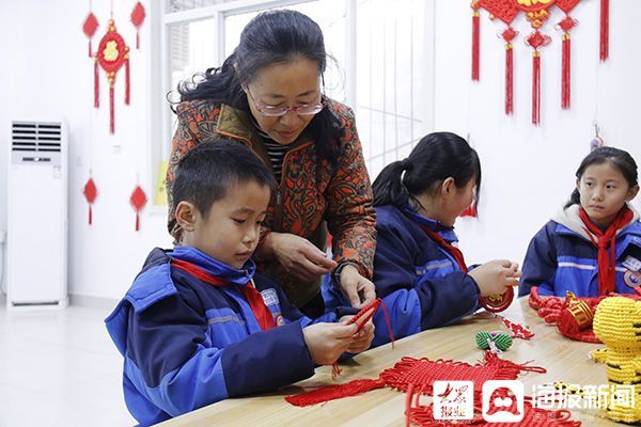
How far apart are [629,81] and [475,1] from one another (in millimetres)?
846

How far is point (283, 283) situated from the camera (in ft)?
4.41

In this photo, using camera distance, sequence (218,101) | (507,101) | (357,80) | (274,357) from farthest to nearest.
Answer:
(357,80) → (507,101) → (218,101) → (274,357)

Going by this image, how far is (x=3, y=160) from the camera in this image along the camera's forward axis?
17.1ft

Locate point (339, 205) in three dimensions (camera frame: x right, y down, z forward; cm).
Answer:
(4, -2, 139)

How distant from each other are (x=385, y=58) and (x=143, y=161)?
2036 mm

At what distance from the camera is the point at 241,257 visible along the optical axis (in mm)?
1081

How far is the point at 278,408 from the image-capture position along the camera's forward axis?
2.66ft

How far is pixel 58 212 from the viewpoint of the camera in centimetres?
493

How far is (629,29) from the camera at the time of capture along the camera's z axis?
285cm

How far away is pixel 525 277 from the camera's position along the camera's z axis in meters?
1.96

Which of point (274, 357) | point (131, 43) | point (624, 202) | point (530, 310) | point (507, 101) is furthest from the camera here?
point (131, 43)

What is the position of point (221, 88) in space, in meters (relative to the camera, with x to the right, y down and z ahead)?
(-0.20, -0.25, 1.27)

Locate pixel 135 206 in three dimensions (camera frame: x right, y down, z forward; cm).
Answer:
(-138, -5, 476)

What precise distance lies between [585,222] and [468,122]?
1.47 m

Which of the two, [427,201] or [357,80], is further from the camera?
[357,80]

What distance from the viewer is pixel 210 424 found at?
2.46ft

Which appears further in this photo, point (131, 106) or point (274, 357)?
point (131, 106)

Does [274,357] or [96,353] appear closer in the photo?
[274,357]

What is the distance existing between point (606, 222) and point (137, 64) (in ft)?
12.2

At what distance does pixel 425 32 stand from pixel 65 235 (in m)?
3.22

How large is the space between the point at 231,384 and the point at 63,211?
4522mm

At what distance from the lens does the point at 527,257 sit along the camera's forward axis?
1.99 m
